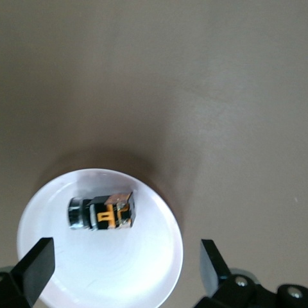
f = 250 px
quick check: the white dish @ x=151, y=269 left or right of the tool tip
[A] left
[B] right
[B]
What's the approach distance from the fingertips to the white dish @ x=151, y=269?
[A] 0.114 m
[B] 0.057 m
[A]
